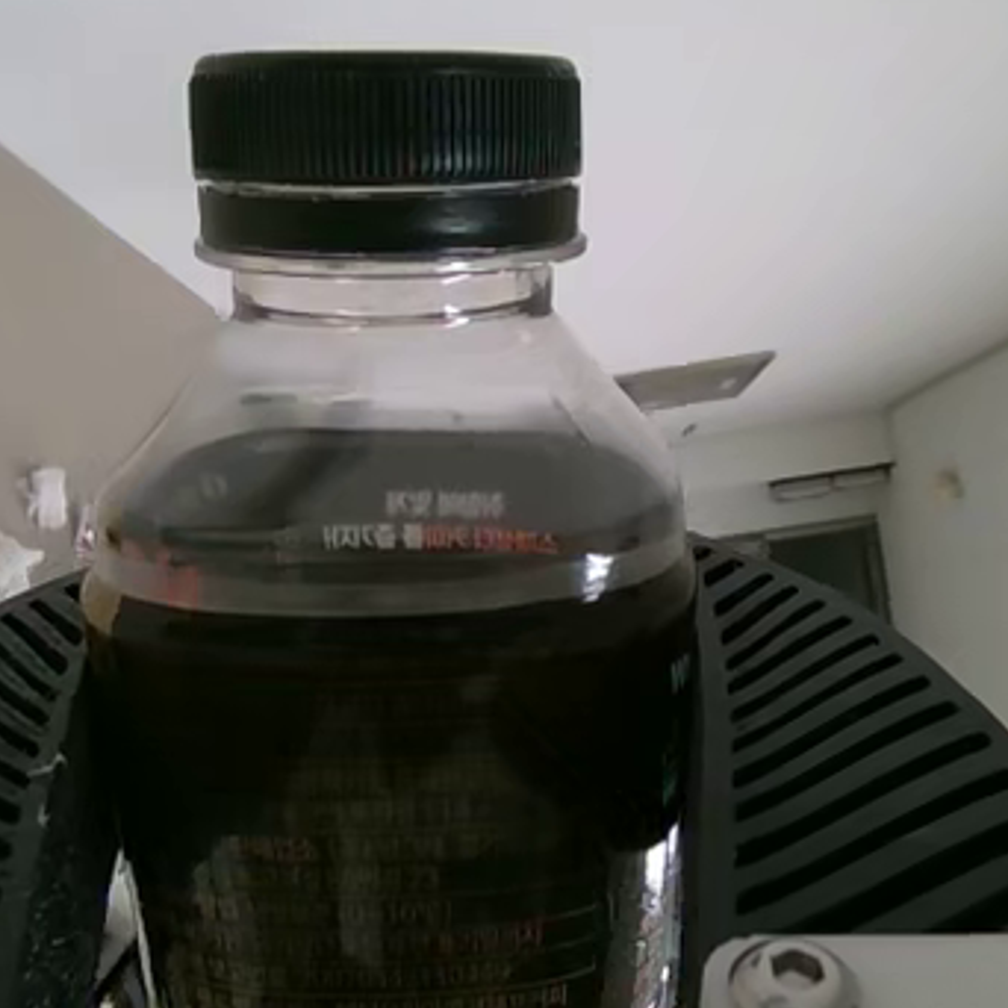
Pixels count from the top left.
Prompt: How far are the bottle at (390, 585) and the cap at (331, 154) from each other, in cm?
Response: Approx. 3.7 cm

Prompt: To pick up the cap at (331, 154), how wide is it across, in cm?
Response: Approx. 1.6 cm

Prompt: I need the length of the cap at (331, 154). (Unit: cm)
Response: Approx. 3.5 cm

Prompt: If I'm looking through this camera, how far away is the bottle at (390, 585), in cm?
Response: Approx. 9.5 cm

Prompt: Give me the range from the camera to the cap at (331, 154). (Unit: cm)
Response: Approx. 9.8 cm

